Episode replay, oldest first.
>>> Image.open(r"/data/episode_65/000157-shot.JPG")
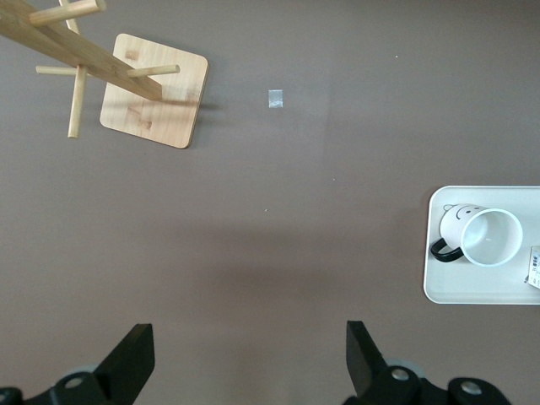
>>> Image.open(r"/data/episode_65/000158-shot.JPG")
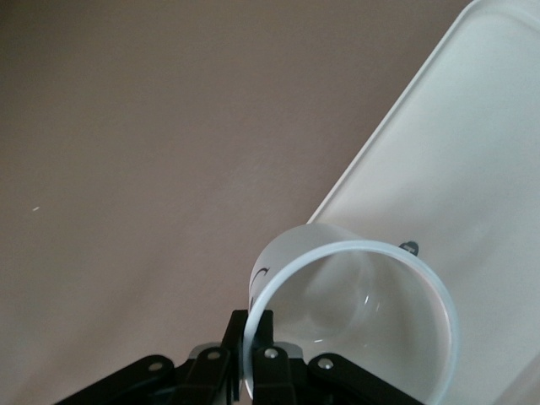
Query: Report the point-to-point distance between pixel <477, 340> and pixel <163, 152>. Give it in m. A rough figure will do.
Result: 0.30
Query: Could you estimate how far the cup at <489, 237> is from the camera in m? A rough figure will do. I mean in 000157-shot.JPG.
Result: 0.57
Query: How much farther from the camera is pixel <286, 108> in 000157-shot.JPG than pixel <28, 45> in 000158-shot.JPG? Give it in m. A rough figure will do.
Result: 0.26
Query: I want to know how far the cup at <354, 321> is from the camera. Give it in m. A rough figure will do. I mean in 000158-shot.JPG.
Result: 0.25
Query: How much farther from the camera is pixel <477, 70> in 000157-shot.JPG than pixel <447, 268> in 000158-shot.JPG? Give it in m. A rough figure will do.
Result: 0.29
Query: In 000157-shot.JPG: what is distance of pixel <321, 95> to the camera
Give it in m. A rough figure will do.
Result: 0.56
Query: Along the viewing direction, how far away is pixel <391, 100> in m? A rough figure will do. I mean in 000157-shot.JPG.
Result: 0.56
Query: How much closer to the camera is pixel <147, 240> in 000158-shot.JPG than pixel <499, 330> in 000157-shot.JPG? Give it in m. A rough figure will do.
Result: 0.32
